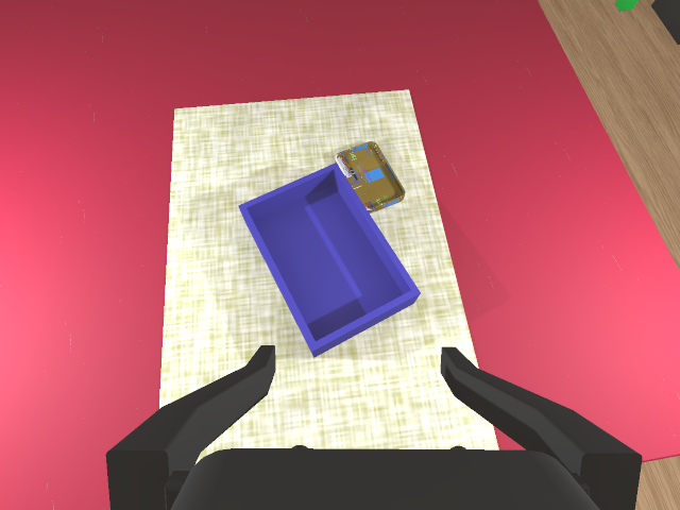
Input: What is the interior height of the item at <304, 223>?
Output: Roughly 3.6 centimetres
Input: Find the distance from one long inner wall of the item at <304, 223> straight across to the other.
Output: Roughly 12.7 centimetres
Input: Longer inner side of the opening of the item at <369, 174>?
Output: Roughly 10.1 centimetres
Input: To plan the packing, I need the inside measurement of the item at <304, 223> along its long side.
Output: Roughly 19.4 centimetres
